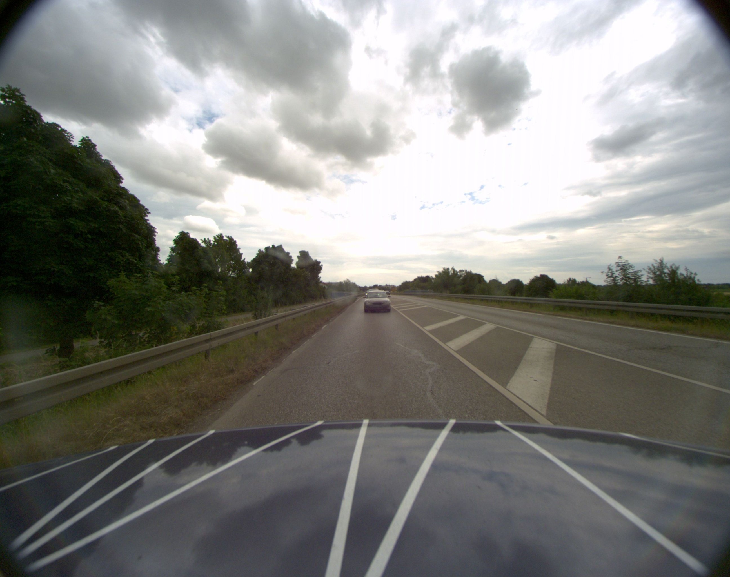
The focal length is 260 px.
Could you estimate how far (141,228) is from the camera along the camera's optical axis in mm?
8425

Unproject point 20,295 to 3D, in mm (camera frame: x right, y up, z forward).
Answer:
(-8637, -111, 6402)

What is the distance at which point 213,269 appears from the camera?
72.6ft

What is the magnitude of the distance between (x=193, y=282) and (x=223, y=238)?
526cm

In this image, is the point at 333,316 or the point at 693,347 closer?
the point at 693,347

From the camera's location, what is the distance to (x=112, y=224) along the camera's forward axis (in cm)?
770

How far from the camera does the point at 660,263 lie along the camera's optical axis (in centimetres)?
1187

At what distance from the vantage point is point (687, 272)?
11.2 metres

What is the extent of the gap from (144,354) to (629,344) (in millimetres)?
11514

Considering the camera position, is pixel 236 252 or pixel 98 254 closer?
pixel 98 254

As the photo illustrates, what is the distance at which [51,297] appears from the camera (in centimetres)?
697

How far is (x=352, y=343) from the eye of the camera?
25.5 ft

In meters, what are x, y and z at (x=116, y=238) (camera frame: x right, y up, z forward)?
(-7.67, 1.61, 7.87)

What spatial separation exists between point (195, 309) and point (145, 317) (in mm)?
1886

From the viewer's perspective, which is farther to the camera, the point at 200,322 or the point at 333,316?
the point at 333,316

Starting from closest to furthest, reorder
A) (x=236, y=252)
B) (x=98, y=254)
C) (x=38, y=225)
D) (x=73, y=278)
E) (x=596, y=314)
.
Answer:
(x=38, y=225), (x=73, y=278), (x=98, y=254), (x=596, y=314), (x=236, y=252)

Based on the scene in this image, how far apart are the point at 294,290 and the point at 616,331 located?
97.9 feet

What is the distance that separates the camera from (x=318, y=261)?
3820 cm

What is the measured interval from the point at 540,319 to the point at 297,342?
10792mm

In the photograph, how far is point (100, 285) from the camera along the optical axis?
286 inches

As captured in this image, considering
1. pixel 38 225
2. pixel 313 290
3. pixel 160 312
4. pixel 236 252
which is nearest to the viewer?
pixel 160 312

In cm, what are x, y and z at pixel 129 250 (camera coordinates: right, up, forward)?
(-753, 130, 816)

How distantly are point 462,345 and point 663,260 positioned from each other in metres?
12.0
